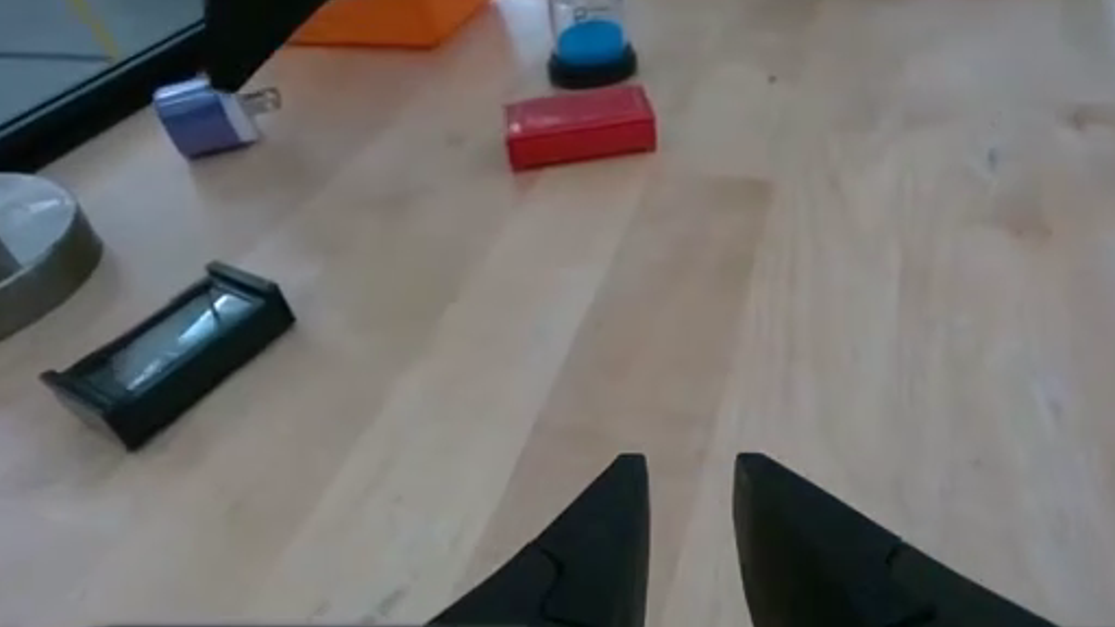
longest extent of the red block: 2.4 inches
